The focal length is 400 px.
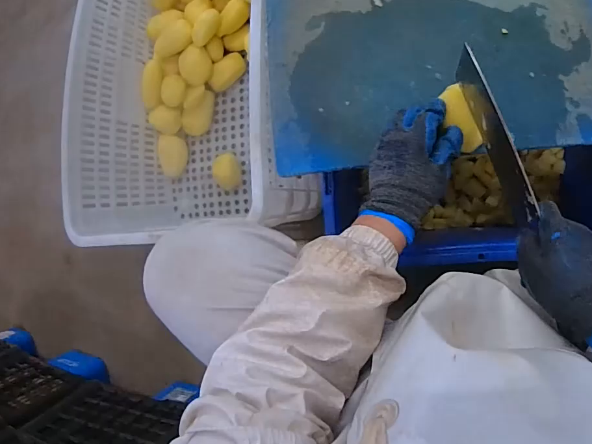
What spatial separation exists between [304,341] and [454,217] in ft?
1.63

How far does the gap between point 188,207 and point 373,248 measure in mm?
653

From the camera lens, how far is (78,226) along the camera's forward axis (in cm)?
65.3

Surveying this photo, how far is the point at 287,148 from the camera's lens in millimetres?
508

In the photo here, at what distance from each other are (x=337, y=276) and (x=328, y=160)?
7.91 inches

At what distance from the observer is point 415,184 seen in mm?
376

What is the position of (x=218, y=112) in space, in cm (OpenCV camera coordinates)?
(-18.2, -24.5, 87.8)

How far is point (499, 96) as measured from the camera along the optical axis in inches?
16.28

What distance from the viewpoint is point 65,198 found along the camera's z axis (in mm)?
637

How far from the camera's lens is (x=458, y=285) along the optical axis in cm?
28.2

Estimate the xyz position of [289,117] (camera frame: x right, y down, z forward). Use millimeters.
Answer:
(-12, -133, 506)

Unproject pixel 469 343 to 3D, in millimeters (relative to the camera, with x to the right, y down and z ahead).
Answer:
(130, 95, 278)

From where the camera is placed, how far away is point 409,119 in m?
0.39

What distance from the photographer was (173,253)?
43.0 cm

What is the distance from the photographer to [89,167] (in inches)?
27.08
